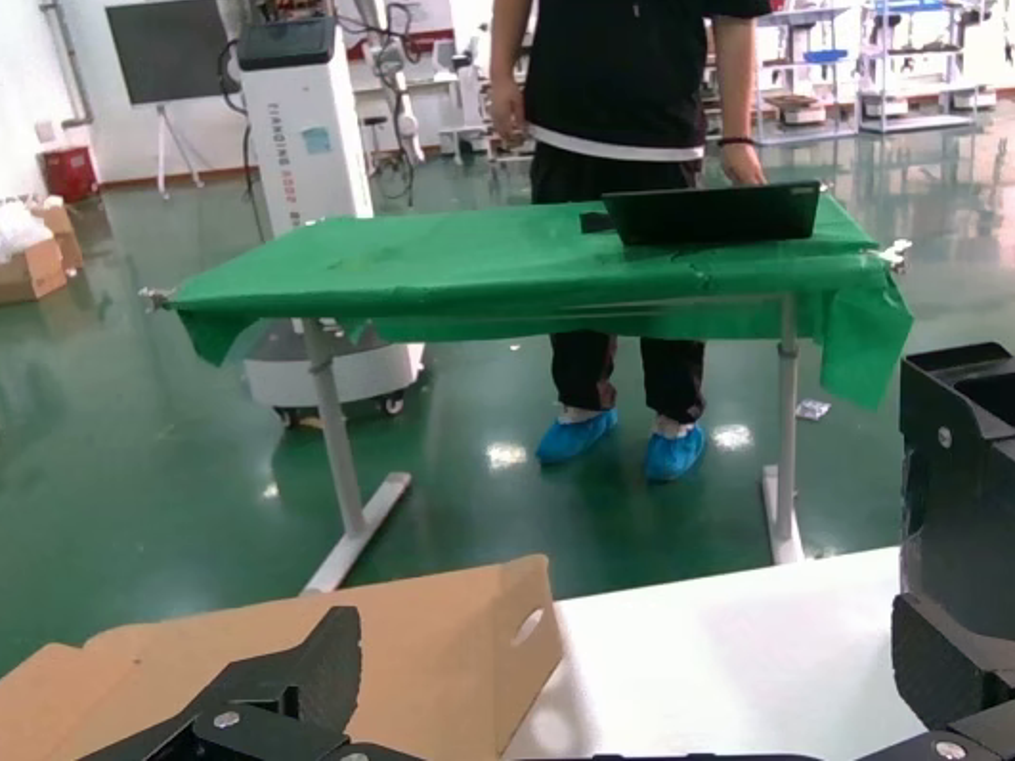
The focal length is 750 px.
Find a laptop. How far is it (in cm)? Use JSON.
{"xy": [773, 211], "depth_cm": 116.0}
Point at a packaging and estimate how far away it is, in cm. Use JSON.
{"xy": [463, 647], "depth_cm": 43.3}
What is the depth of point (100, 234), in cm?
551.5
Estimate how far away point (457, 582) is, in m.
0.530
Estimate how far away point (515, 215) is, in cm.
167.9
